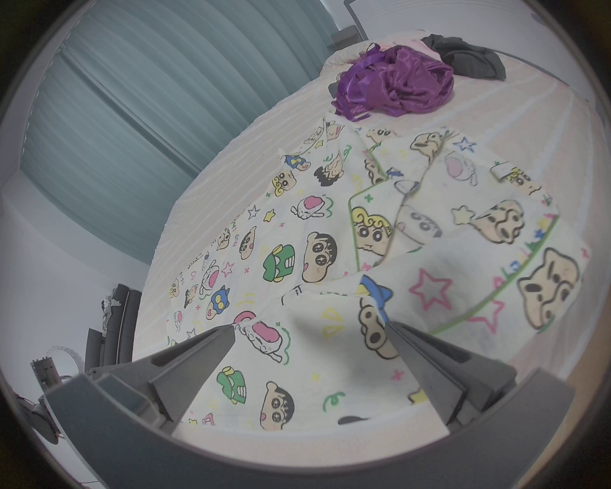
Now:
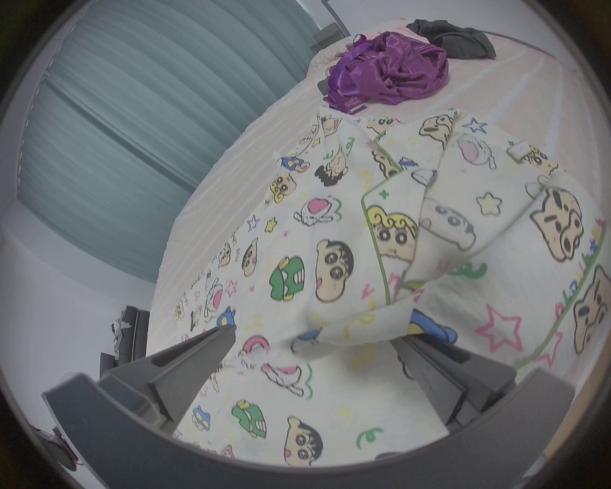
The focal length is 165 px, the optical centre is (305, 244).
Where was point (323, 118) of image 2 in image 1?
[327, 123]
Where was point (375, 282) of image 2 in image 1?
[351, 270]
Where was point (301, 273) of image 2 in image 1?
[291, 259]
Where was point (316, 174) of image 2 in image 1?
[315, 174]
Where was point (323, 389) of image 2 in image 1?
[300, 357]
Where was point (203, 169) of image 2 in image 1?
[207, 155]
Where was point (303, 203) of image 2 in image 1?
[300, 199]
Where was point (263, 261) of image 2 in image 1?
[259, 247]
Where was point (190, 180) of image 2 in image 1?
[193, 165]
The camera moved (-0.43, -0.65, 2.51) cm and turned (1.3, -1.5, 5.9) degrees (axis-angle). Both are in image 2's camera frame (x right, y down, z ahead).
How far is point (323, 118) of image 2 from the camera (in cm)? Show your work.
In image 1: (327, 123)
Lens distortion: too large to triangulate
Depth by eye: about 21.1 cm
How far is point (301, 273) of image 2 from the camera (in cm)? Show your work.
In image 1: (291, 259)
Lens distortion: small
With the camera's turn undone = (291, 259) rotated by (-1.3, 1.5, -5.9) degrees = (297, 264)
Disparity in y = 264 - 273 = -9 px, too small to triangulate
Depth by eye: about 16.2 cm
